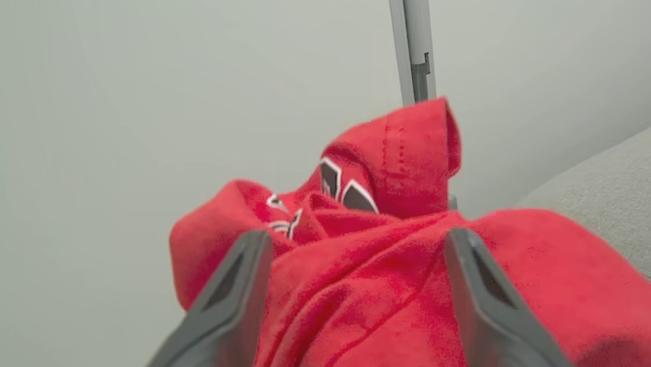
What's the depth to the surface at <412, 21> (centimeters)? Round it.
It's roughly 74 centimeters from the lens.
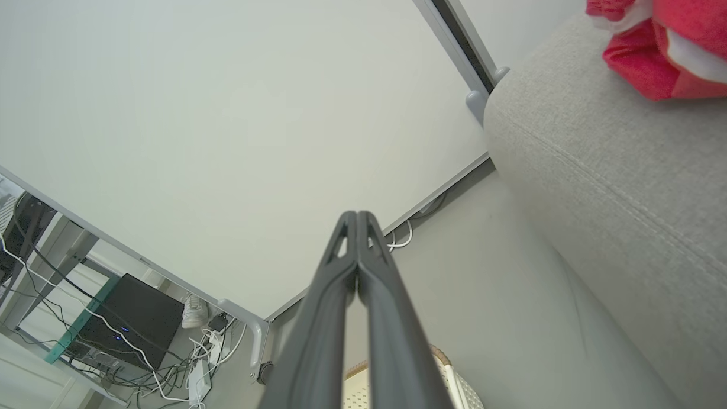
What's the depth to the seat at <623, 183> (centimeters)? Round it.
It's roughly 21 centimeters from the lens.
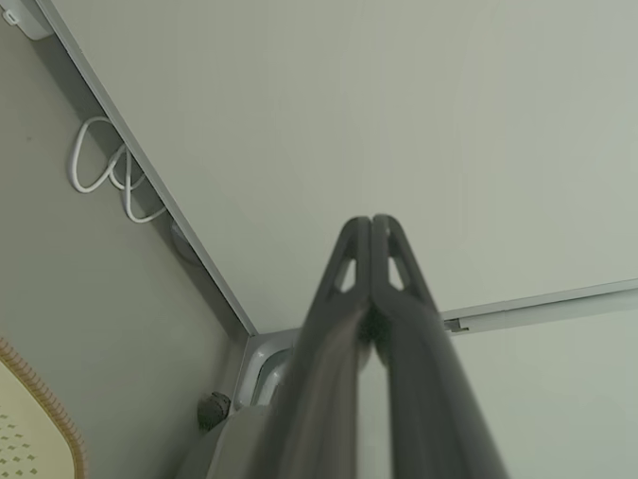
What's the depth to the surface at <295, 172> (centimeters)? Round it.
It's roughly 76 centimeters from the lens.
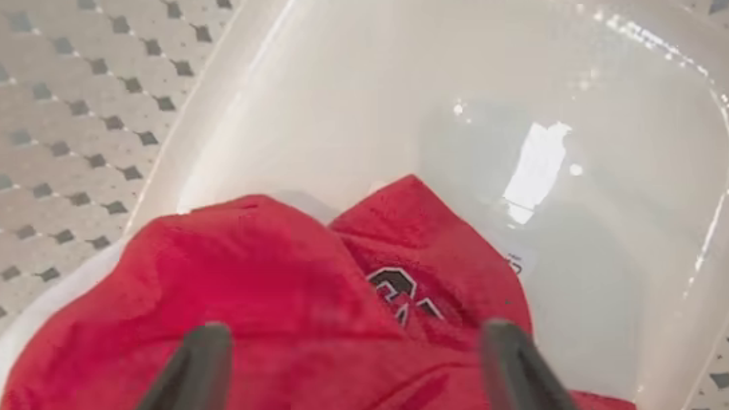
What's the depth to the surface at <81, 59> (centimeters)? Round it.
It's roughly 19 centimeters from the lens.
